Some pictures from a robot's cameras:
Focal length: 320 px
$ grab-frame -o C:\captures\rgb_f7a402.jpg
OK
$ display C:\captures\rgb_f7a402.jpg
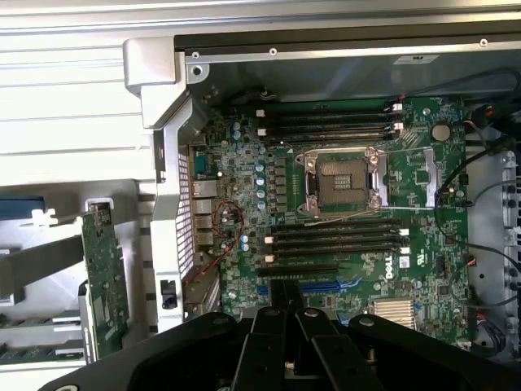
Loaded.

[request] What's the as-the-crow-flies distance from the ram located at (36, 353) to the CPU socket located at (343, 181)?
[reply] 404 millimetres
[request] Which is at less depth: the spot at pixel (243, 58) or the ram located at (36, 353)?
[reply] the spot at pixel (243, 58)
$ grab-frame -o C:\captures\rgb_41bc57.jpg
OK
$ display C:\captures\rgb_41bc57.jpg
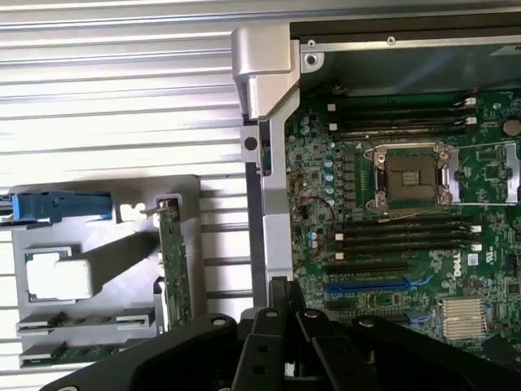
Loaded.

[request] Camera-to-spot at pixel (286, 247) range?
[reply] 203 millimetres
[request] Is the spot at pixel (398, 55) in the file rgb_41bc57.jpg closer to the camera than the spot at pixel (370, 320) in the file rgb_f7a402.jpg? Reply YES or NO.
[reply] NO
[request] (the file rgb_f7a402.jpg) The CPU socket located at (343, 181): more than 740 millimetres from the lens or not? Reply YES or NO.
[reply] NO
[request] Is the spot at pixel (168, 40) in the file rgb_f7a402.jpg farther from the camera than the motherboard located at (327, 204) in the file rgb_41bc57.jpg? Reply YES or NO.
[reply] NO
